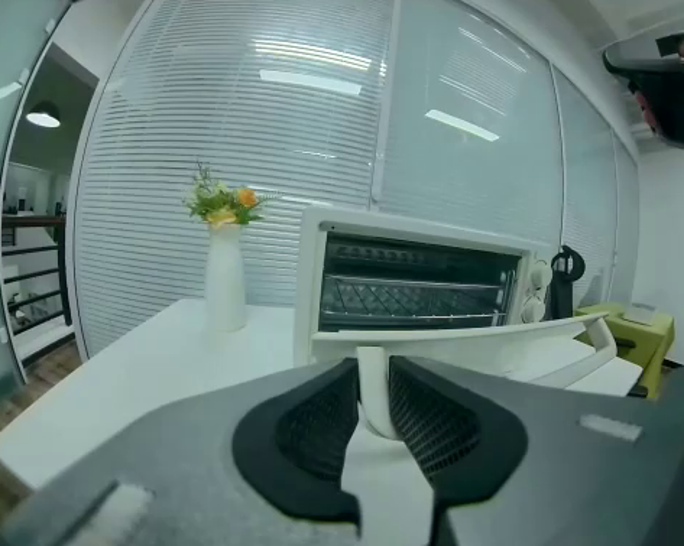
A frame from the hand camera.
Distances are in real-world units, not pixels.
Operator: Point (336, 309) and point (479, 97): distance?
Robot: 40.9 in
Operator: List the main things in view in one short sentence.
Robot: In view are a toaster oven with its door open, a vase of flowers, a white table, a yellow-green table, glass panels with blinds, and a gripper with black fingers.
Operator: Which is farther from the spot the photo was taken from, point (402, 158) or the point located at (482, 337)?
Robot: point (402, 158)
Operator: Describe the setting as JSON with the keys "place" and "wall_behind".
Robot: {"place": "indoor room", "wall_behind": "glass panels with blinds"}
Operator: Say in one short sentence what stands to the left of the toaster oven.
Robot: A white vase of flowers stands to the left of the toaster oven.
